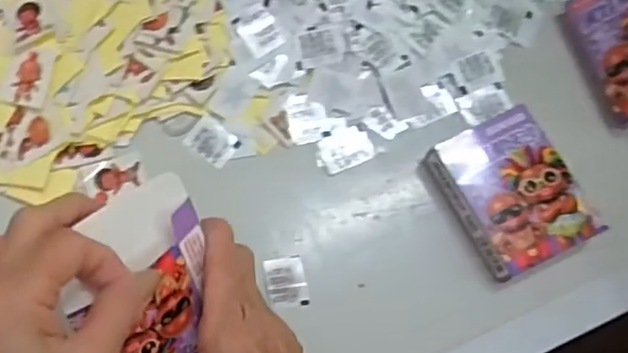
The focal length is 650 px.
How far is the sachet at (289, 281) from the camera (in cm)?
39.9
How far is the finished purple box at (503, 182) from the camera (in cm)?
39.3
